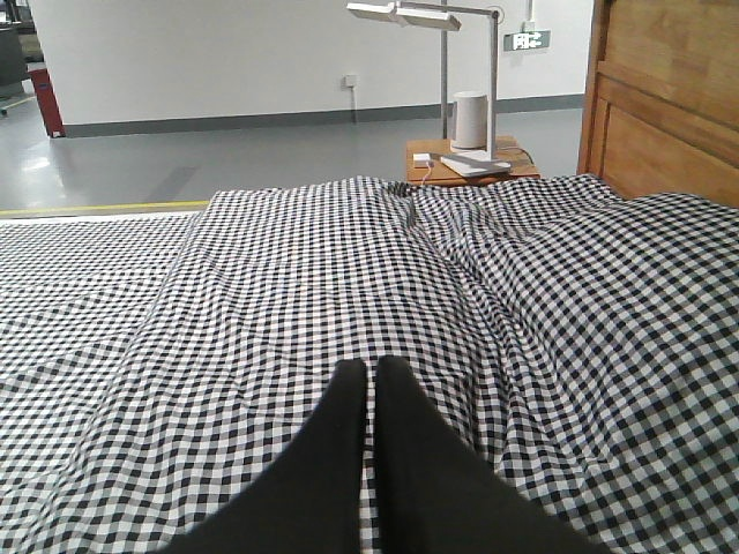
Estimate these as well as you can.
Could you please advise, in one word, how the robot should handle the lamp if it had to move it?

Gently

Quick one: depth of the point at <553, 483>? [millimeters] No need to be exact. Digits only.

616

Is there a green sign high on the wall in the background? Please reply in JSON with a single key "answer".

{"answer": "yes"}

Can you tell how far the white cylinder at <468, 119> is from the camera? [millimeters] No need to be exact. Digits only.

1903

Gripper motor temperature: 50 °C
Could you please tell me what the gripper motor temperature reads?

It reads 50 °C.

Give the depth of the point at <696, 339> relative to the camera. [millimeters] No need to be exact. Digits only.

638

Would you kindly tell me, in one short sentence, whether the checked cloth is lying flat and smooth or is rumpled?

The checked cloth is rumpled, with some folds in it.

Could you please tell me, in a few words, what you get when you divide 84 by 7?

The result is 12.

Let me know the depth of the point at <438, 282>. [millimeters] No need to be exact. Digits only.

978

